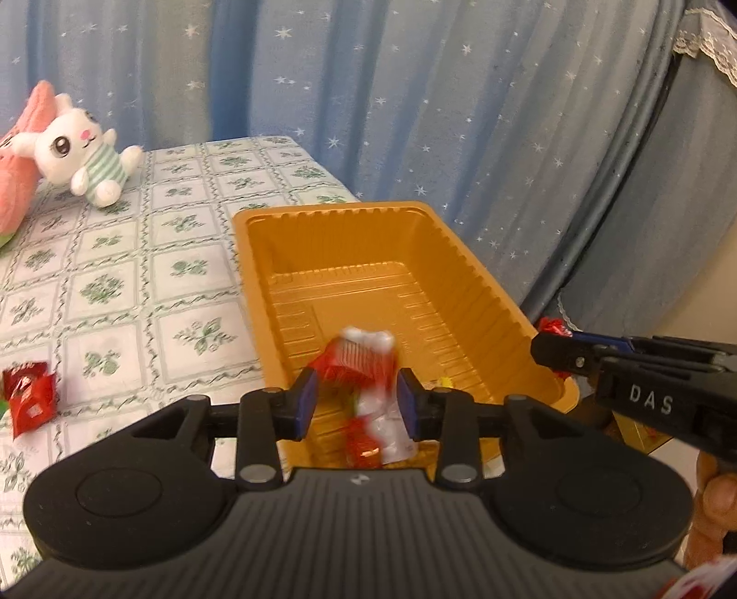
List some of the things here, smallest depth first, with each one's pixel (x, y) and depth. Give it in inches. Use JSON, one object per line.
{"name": "orange plastic tray", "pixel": [308, 274], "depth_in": 13.8}
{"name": "blue star curtain", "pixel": [520, 123], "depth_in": 32.2}

